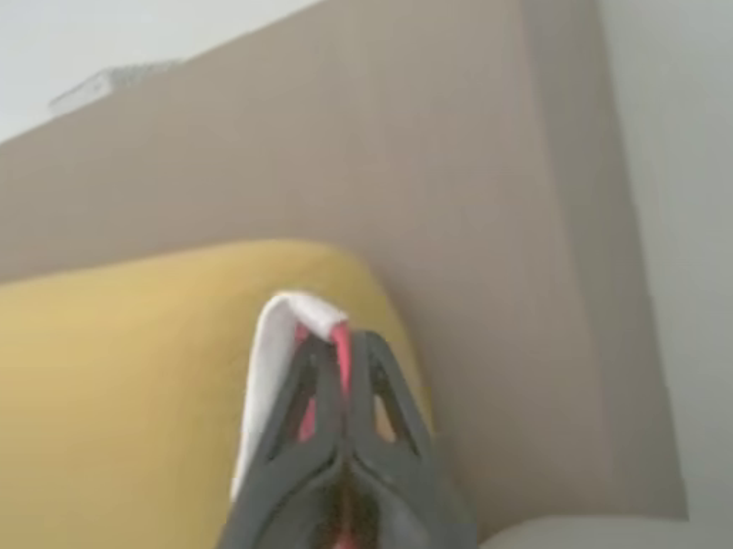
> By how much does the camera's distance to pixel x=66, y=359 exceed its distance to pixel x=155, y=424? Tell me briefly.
That's about 8.4 centimeters.
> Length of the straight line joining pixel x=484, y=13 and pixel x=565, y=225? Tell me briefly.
It comes to 20.3 centimeters.
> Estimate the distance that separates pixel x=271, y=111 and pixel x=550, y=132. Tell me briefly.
It's about 31.5 centimeters.
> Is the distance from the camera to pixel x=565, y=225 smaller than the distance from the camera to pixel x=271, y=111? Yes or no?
Yes
